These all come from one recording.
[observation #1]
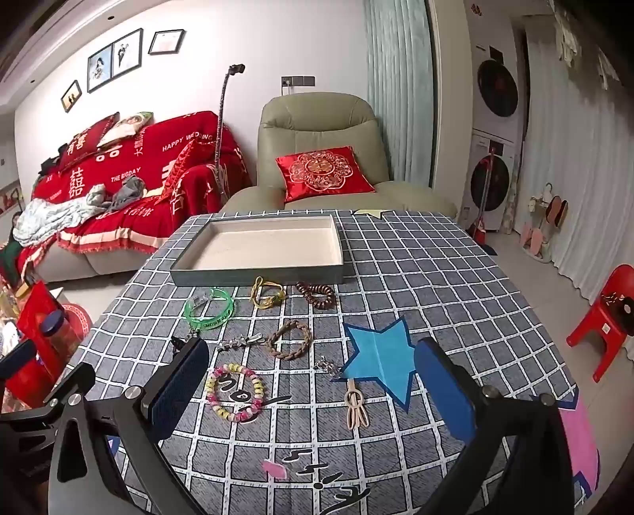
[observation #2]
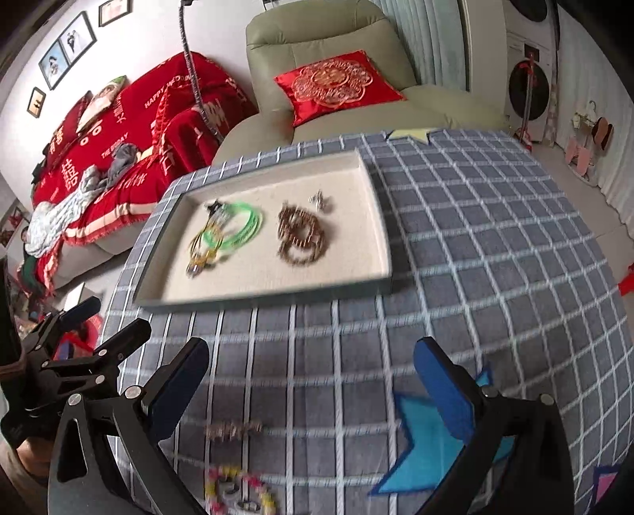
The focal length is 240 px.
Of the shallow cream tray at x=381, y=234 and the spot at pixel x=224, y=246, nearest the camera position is the shallow cream tray at x=381, y=234.
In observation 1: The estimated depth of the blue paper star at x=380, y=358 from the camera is 26cm.
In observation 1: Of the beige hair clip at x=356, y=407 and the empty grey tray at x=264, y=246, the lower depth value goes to the beige hair clip.
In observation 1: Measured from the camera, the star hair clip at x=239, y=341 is 29cm away.
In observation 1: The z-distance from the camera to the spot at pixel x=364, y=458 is 17cm.
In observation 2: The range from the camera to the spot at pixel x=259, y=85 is 90cm.
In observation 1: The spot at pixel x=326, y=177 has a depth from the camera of 106cm.
